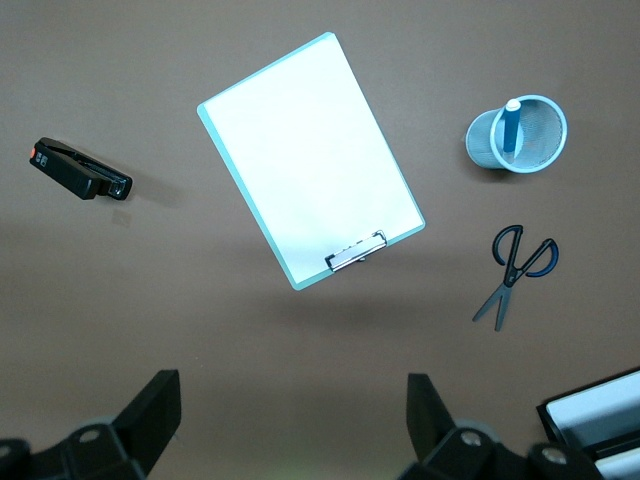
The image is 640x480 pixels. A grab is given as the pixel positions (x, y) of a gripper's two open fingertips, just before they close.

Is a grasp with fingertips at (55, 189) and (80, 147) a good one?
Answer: Yes

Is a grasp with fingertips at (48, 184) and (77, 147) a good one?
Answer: Yes

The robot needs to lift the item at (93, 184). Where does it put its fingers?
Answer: [[54, 192], [86, 147]]

